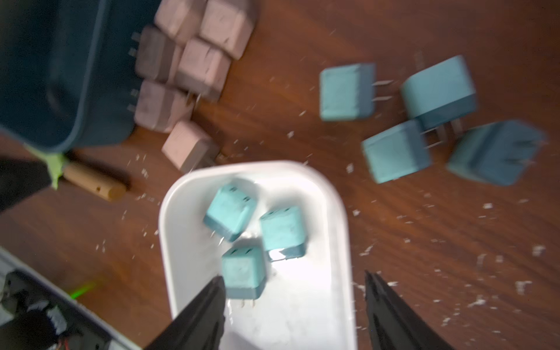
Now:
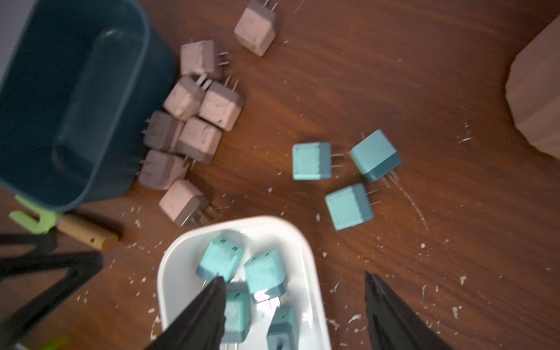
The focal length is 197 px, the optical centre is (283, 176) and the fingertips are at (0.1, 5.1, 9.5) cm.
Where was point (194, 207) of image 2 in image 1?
[202, 154]
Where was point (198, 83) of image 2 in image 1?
out of view
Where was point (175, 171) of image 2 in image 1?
[176, 109]
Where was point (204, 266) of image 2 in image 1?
[212, 215]
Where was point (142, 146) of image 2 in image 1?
[135, 76]
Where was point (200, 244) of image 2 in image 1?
[207, 191]
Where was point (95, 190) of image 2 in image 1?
[91, 129]
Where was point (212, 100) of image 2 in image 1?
[215, 12]
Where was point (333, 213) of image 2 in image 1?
[374, 161]
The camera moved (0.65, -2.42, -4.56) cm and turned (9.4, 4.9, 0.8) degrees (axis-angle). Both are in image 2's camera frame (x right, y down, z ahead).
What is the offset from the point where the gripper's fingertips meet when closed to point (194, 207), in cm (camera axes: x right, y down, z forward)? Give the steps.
In image 1: (202, 154)
Lens distortion: small, but non-square pixels can throw off triangulation
Depth by eye ≈ 24.7 cm
Right of the camera ≈ -11.1 cm
Down from the camera ≈ 3.7 cm
Offset = (right, down, depth) - fingertips = (-11.1, 3.7, 24.7) - (0.1, 5.1, 9.5) = (-11.2, -1.4, 15.2) cm
Is that point where the fingertips would close? no
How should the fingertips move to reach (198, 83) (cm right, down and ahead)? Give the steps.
In image 1: out of view, so can't triangulate
Depth by eye ≈ 25.3 cm
Right of the camera ≈ -10.9 cm
Down from the camera ≈ -11.1 cm
Offset = (right, down, depth) - fingertips = (-10.9, -11.1, 25.3) - (0.1, 5.1, 9.5) = (-11.0, -16.2, 15.8) cm
Is that point where the fingertips would close? no
